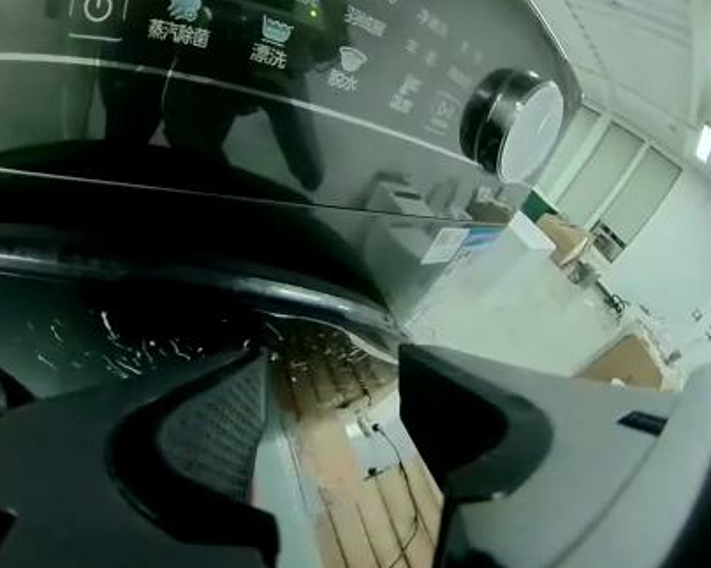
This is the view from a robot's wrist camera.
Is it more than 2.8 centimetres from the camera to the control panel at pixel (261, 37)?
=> Yes
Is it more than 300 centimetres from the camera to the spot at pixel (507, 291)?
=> No
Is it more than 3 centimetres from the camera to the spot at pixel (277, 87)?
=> Yes
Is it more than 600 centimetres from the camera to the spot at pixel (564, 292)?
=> No
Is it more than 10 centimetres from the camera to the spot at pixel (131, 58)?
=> No
